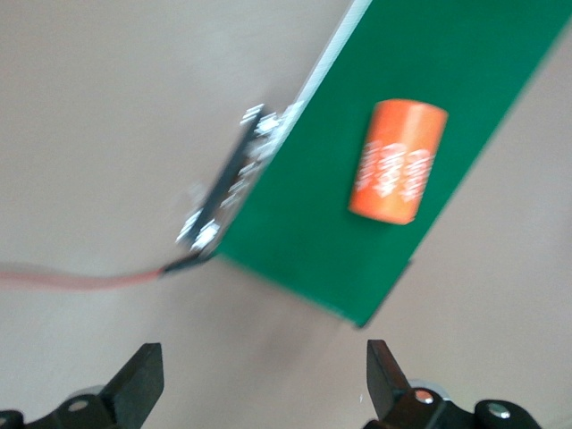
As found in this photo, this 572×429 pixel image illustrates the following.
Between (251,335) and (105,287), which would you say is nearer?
(105,287)

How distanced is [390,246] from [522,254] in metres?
0.221

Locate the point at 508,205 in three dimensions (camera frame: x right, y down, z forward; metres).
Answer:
(0.245, -0.015, 0.383)

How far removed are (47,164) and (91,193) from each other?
0.139 ft

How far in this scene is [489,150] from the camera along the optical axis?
1.197ft

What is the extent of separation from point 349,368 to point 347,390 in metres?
0.029

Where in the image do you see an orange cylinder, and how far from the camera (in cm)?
(398, 161), 24.9 cm

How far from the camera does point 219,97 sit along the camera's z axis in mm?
310

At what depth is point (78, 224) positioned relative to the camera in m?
0.316

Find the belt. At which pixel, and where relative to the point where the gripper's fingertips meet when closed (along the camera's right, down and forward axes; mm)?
(357, 232), offset (67, -51, 119)

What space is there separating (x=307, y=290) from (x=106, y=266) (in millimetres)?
194

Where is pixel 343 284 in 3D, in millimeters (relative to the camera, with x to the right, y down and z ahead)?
(46, 56, 294)

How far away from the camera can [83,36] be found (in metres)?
0.282

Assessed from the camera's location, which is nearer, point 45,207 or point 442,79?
point 442,79

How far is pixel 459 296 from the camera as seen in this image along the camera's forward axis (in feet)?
1.317

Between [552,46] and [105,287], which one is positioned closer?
[552,46]

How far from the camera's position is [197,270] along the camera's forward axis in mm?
344

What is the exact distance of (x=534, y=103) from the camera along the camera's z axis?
1.181 ft

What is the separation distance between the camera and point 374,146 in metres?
0.258
